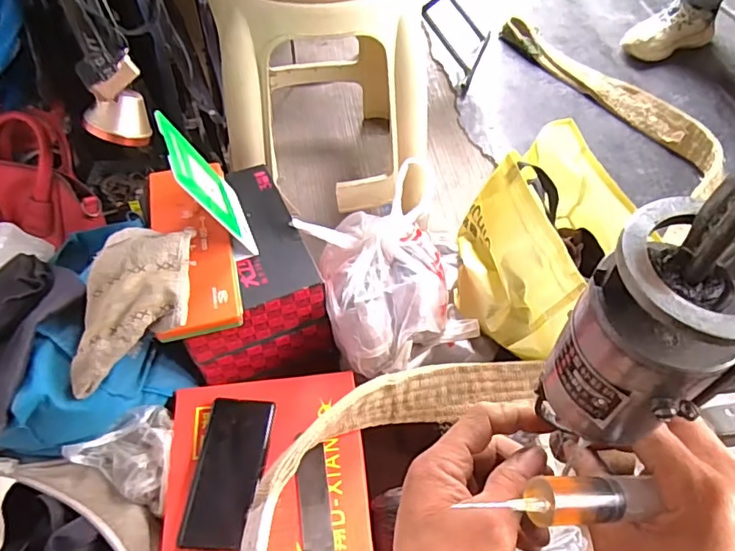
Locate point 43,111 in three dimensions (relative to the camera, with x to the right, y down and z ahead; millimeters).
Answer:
(-441, -225, 757)

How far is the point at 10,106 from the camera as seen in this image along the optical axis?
2.470 feet

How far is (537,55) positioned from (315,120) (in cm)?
52.4

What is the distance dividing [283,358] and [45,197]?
0.411 m

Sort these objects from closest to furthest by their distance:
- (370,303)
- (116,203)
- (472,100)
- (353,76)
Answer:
(370,303) → (116,203) → (353,76) → (472,100)

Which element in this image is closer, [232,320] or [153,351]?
[232,320]

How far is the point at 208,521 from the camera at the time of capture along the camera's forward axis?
0.577 m

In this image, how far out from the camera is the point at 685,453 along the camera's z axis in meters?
0.250

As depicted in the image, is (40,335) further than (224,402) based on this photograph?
No

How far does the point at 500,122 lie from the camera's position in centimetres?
111.2

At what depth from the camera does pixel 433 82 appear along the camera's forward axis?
3.777 feet

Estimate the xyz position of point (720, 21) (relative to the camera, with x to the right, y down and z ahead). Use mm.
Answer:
(836, -601, 1226)

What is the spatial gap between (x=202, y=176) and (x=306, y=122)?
53.9 cm

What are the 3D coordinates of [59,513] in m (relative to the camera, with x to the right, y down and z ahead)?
(-0.315, 0.245, 0.569)

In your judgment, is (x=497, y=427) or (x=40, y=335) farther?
(x=40, y=335)

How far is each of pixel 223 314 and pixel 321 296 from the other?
122 mm

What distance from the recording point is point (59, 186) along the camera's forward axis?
2.535 feet

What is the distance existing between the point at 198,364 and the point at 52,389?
146 mm

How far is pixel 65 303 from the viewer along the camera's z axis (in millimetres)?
589

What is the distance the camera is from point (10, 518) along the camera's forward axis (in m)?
0.542

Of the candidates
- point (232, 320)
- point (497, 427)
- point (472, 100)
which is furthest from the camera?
point (472, 100)

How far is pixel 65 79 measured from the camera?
2.454ft

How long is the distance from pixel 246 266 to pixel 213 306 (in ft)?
0.255
